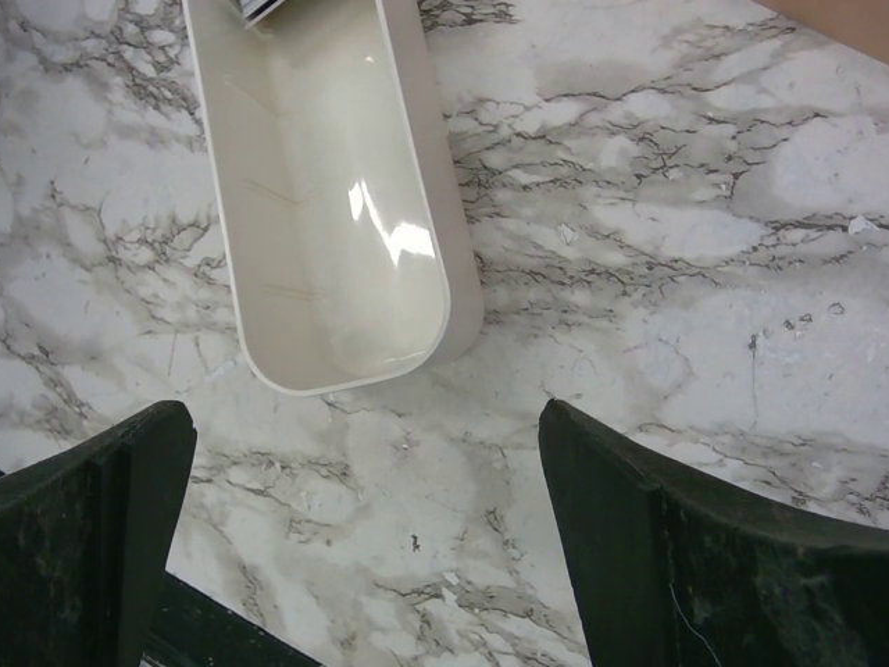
The side-to-side move that centers the gripper on the long white tray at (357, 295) is 0.9 cm left.
In the gripper's forward direction, the gap from the tips to the long white tray measures 15.8 cm.
